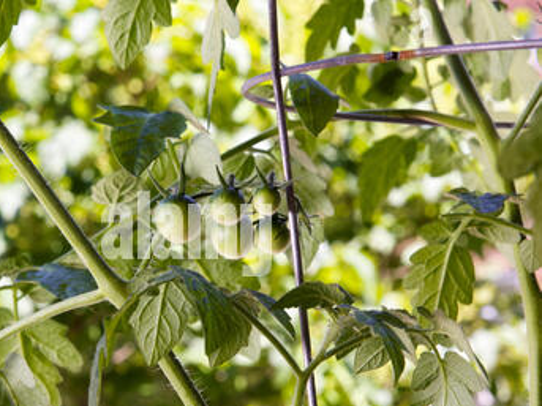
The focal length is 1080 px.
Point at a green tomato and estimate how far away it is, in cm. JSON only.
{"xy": [177, 218], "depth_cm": 47.7}
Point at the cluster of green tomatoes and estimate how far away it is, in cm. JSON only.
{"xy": [228, 218], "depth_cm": 48.1}
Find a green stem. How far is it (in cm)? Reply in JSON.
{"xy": [45, 315], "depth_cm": 50.2}
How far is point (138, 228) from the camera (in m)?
0.564
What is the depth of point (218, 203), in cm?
48.1
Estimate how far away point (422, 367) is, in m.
0.490
